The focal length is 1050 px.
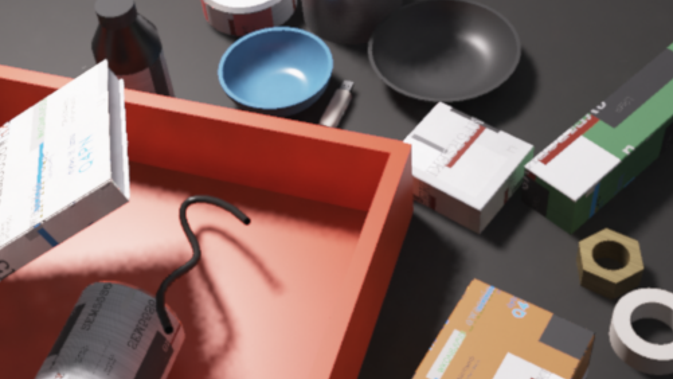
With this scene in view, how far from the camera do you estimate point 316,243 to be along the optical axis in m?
0.77

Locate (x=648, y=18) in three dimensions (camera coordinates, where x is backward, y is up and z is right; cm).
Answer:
(-89.7, 14.4, 26.0)

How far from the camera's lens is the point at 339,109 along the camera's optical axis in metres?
0.84

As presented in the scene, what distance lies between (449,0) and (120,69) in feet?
0.94

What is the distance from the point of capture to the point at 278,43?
2.887ft

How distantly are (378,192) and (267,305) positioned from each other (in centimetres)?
11.4

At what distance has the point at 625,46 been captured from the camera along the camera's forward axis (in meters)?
0.88

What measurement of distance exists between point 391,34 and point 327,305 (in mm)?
263

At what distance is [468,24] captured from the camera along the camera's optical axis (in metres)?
0.89

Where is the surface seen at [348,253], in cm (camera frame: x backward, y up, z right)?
(-76.1, -4.6, 0.8)

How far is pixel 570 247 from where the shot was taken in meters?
0.76

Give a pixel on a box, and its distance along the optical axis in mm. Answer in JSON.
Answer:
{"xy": [465, 167], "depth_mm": 770}

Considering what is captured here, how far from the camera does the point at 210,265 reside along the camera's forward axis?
762 mm

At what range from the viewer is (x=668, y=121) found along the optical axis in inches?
30.45
